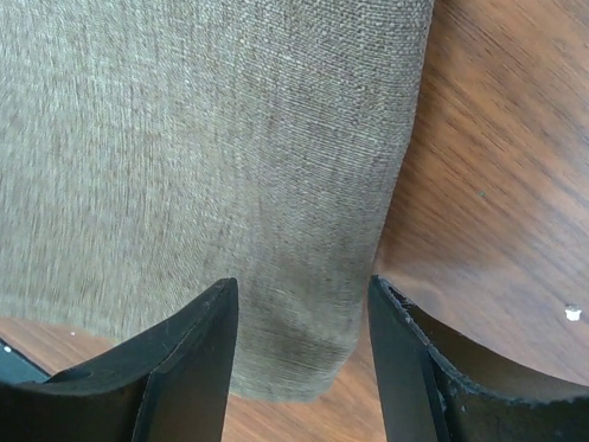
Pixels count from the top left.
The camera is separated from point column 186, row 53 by 0.131 m.
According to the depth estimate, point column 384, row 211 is 0.137 m from the camera.
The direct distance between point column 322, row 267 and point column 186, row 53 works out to 0.075 m.
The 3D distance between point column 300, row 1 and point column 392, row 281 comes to 0.093 m.
